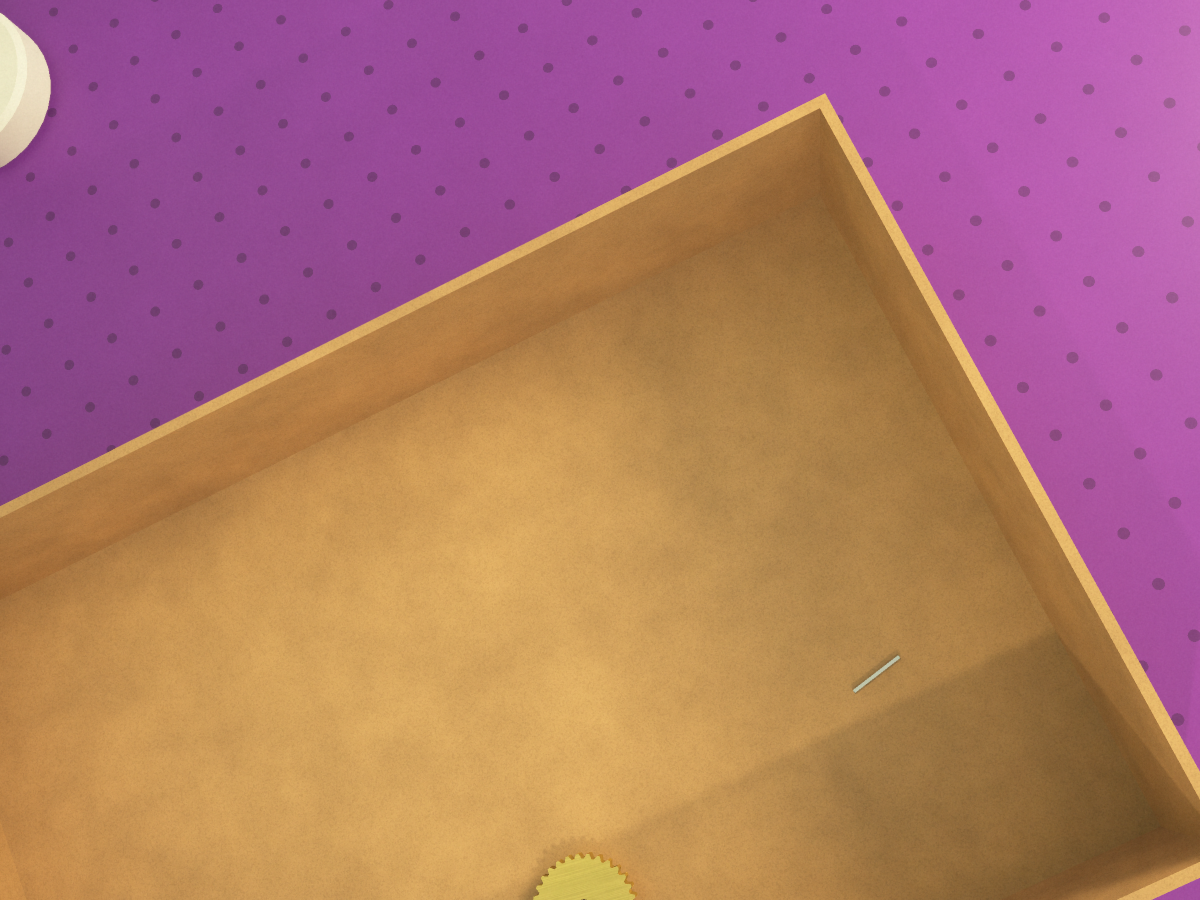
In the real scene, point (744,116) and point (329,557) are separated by 357 millimeters, point to point.
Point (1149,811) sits 707 millimeters from the camera.
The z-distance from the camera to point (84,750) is 800 millimeters.
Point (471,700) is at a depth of 771 millimeters.
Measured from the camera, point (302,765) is 779 millimeters away.
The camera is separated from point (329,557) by 799 millimeters.
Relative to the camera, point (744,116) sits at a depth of 813 millimeters.
